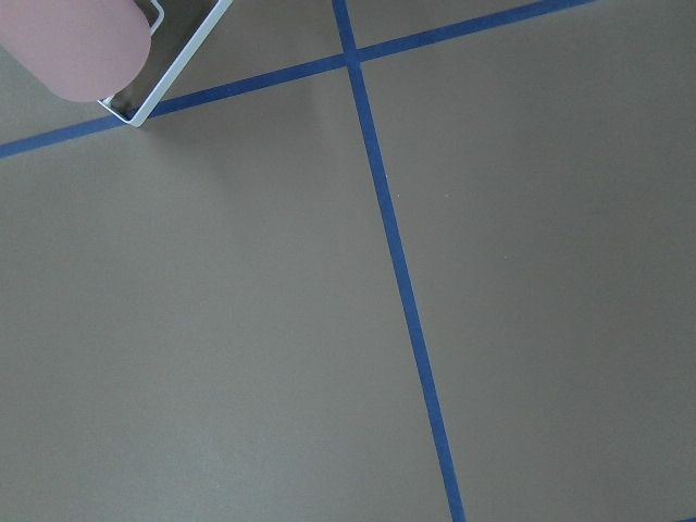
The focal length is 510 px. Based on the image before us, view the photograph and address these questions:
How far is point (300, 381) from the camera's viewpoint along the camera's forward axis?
0.388 m

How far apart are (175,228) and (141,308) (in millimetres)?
67

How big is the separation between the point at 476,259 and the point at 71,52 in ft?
0.948

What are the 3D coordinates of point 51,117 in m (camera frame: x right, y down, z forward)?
(-0.228, -0.112, 0.388)

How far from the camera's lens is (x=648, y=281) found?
0.368 m

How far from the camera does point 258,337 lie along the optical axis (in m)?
0.388

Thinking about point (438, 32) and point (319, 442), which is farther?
point (319, 442)

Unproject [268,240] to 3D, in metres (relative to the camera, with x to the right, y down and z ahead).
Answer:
(-0.061, -0.018, 0.383)

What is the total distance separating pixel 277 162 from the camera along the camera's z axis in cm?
37.9

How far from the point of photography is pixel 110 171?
38.7cm

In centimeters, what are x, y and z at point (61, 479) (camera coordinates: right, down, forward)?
(-23.1, 17.3, 40.4)

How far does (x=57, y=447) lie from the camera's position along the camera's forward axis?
40.3 centimetres

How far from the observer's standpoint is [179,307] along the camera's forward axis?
0.390m

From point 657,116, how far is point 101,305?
0.436 meters

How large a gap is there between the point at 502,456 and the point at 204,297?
0.256 metres

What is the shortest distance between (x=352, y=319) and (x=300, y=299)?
42 mm

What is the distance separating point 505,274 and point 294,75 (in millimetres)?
214

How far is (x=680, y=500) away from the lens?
376mm

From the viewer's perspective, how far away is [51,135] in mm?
389
